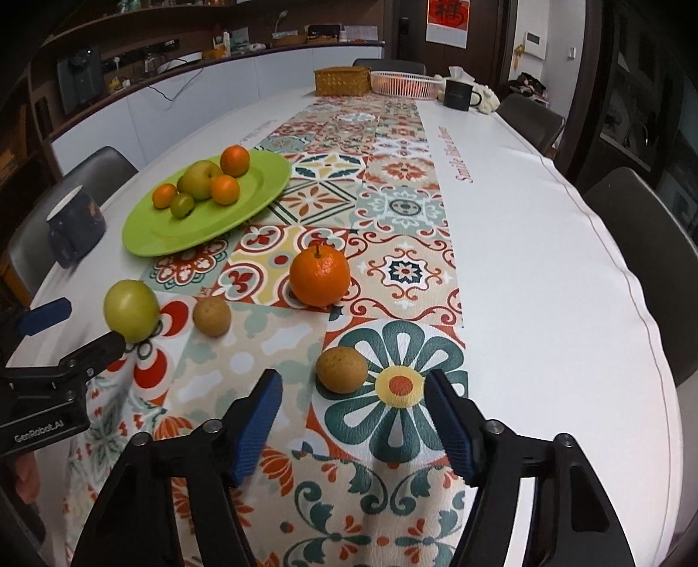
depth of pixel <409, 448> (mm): 128
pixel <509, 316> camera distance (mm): 180
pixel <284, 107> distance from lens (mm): 583
